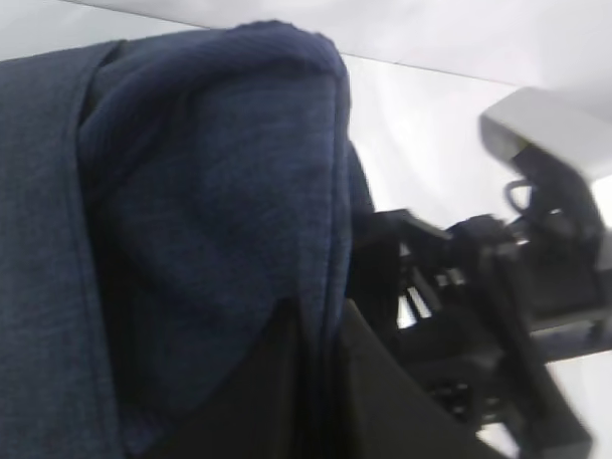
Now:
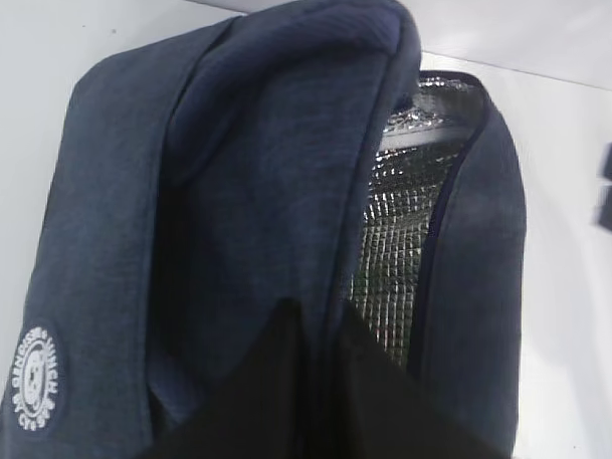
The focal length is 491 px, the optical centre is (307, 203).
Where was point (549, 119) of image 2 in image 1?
[408, 88]
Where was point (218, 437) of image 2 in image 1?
on the gripper
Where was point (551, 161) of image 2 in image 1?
[413, 132]
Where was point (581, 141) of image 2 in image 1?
[444, 110]
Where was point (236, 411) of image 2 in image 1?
on the gripper
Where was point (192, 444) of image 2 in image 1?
on the gripper
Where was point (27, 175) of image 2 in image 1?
out of view
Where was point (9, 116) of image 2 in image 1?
out of view
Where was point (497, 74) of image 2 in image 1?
[349, 42]
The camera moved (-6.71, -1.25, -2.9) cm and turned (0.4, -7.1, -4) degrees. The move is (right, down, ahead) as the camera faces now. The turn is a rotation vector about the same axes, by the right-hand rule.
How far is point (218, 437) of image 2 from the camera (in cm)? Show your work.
In image 1: it moves with the camera, so can't triangulate
Depth by eye ~ 6.3 cm
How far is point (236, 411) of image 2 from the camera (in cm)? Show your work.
In image 1: it moves with the camera, so can't triangulate
Depth by eye ~ 6.9 cm
